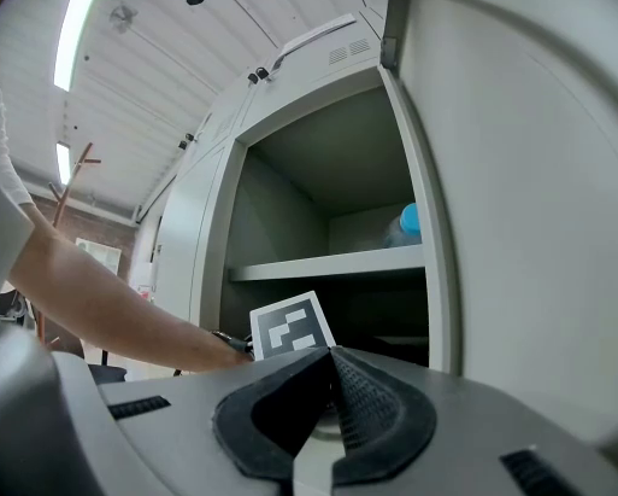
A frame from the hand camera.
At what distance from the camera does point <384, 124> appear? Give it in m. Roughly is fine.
Looks like 0.25 meters.
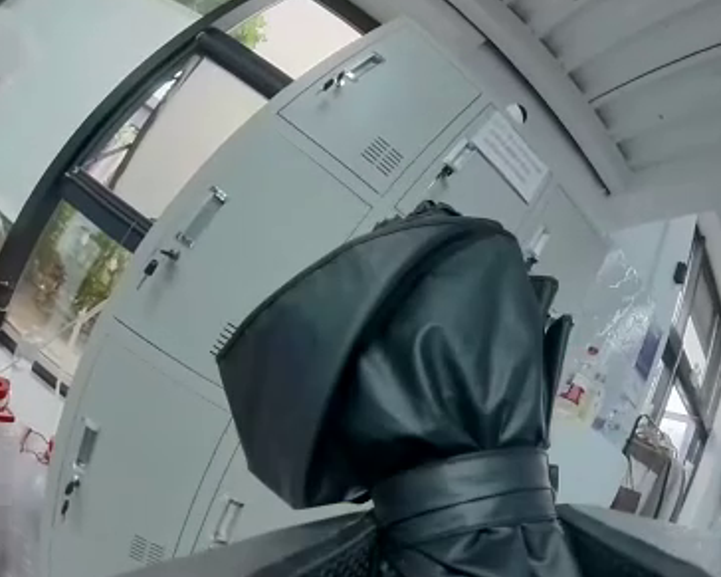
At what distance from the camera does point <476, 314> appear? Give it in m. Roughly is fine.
Looks like 0.09 meters.
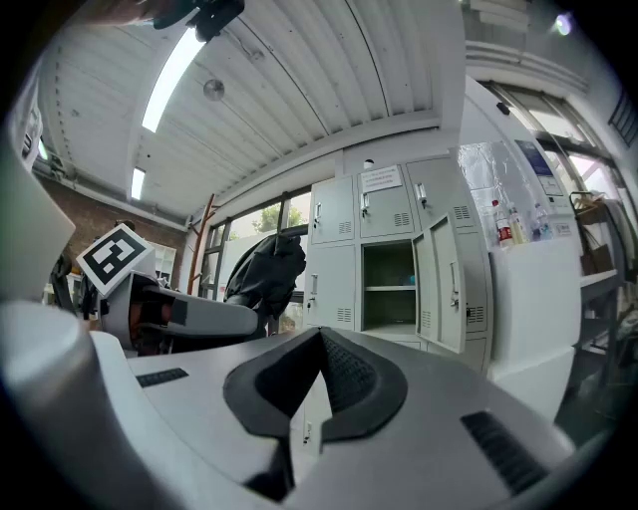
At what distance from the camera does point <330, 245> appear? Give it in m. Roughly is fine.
Looks like 0.82 meters.
